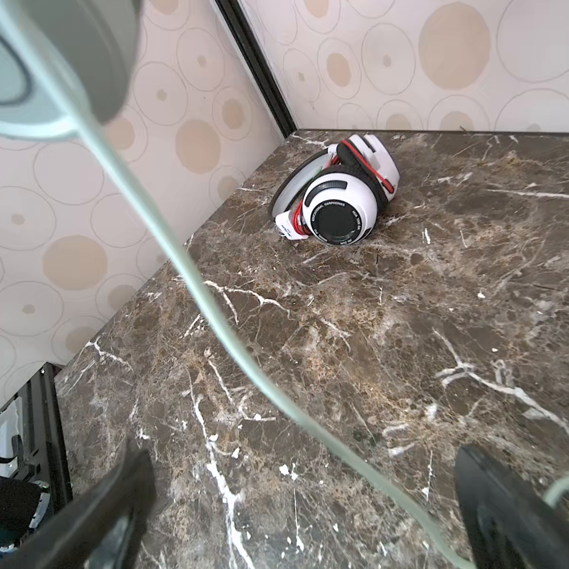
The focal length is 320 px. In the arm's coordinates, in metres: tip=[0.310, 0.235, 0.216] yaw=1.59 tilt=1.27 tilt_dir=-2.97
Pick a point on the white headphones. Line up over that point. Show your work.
White headphones: at (346, 180)
Going straight down, the gripper lands at: (425, 546)
Gap right in the picture ≈ 0.007 m (measured parallel to the ground, though from here the point appears left of the landing spot)
Gap up in the picture ≈ 0.316 m
Picture right, in the arm's axes = (cos(yaw), sin(yaw)) = (cos(1.59), sin(1.59)) = (-0.019, 1.000)
Picture up, in the arm's axes = (-sin(yaw), cos(yaw)) = (-1.000, -0.019)
Move = gap right × picture right + gap up × picture up = 0.007 × (-0.019, 1.000) + 0.316 × (-1.000, -0.019) = (-0.316, 0.001) m
Target = tip + move = (0.310, 0.235) + (-0.316, 0.001) = (-0.006, 0.236) m
Length of the move = √((-0.316)² + 0.001²) = 0.316 m
Lined up before moving (within 0.02 m)? 0.316 ≥ 0.02, so no
